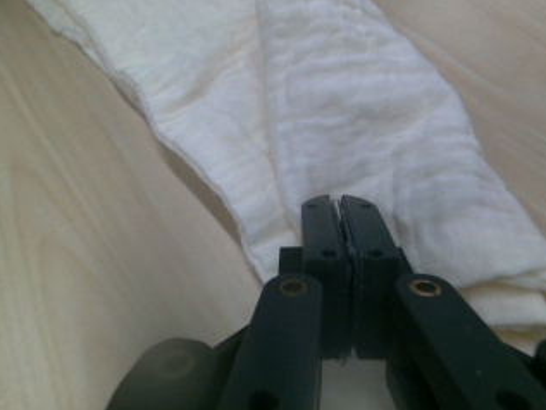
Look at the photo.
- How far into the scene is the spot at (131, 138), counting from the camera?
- 150 mm
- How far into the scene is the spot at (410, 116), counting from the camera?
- 107 mm
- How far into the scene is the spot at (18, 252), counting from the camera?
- 137 mm
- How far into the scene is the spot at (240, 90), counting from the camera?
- 141 mm
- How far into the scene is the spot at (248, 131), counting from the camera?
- 126 mm
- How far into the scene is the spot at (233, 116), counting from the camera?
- 133 mm
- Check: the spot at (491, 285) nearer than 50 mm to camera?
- no
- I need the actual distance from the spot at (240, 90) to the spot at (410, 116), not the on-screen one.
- 64 mm
